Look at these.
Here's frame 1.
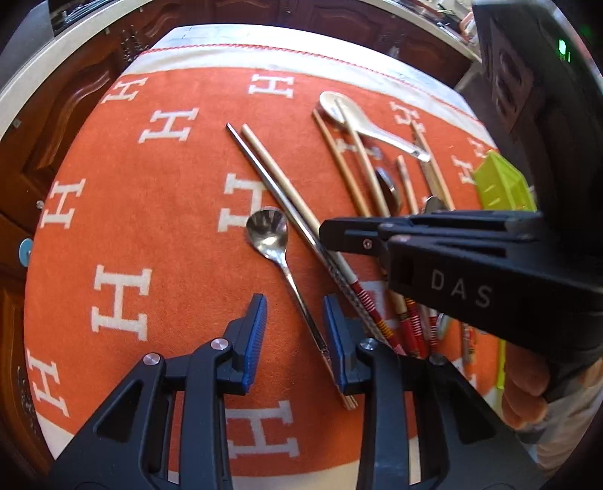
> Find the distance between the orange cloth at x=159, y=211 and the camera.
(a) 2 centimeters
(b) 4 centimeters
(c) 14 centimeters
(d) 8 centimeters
c
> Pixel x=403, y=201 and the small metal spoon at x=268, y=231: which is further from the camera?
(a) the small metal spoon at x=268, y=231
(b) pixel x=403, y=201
b
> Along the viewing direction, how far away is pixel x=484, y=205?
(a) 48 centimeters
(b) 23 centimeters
b
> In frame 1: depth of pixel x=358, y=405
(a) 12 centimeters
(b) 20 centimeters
a
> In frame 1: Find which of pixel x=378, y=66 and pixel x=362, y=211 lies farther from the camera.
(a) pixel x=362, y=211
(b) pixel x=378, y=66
b
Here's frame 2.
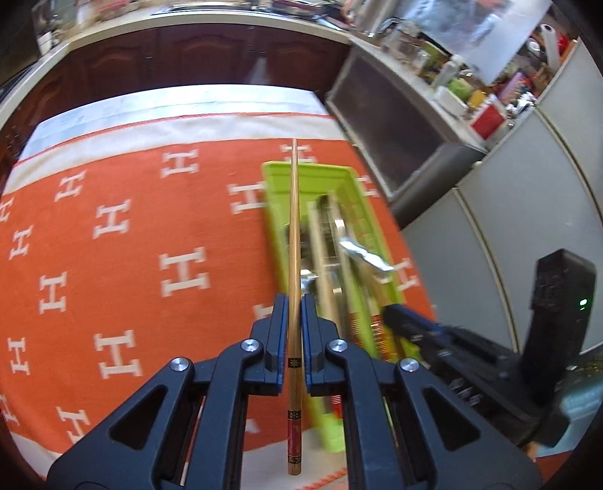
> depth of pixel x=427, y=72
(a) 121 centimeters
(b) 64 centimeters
b
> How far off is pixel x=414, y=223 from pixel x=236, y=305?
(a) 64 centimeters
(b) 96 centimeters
a
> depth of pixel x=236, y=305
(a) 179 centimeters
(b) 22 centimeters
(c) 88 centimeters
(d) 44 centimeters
b
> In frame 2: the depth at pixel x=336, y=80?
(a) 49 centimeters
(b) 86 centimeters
b
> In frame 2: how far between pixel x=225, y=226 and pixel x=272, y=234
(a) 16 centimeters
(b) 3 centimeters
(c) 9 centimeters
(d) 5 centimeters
d
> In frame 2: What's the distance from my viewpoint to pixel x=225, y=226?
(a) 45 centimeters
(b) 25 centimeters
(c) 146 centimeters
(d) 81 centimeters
b
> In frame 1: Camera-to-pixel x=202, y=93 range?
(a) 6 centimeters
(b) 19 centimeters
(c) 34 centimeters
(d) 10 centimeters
b
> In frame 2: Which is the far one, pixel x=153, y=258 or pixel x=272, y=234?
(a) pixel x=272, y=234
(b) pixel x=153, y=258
a
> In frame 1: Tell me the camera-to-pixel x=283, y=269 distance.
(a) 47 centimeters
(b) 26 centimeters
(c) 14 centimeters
c
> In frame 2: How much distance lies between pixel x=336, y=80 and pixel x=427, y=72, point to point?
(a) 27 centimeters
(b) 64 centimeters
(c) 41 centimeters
c
